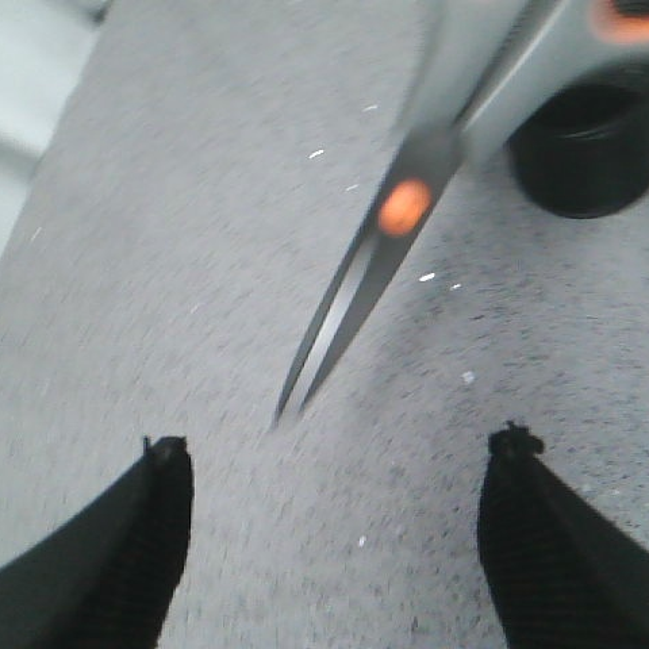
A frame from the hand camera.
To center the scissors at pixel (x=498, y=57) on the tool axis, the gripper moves 35 mm right and 70 mm up.
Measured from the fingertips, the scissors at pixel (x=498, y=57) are 95 mm away.
